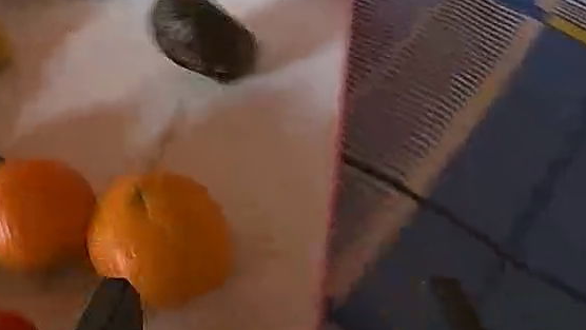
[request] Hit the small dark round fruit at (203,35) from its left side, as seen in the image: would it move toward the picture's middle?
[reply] yes
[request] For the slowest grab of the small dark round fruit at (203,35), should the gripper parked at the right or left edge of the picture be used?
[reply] right
